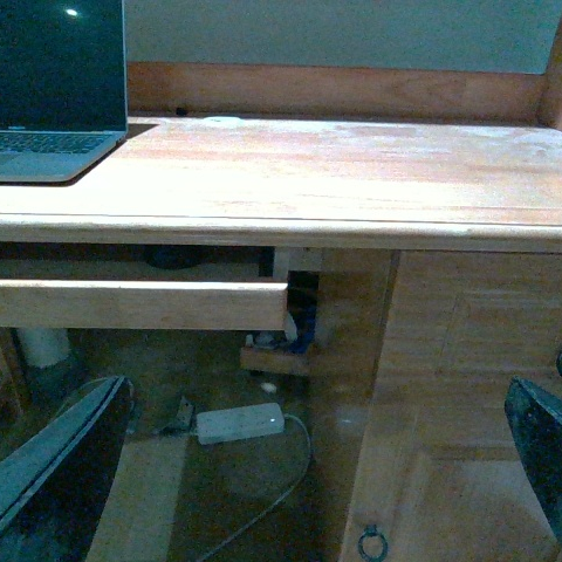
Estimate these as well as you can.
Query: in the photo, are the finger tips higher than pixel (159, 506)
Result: Yes.
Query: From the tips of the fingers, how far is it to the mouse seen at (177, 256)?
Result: The fingertips are 0.310 metres from the mouse seen at (177, 256).
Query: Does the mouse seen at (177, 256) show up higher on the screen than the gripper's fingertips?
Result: Yes.
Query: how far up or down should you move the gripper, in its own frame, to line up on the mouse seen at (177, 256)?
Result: The gripper's vertical error to the mouse seen at (177, 256), expressed in its own frame, is 0.106 metres down.
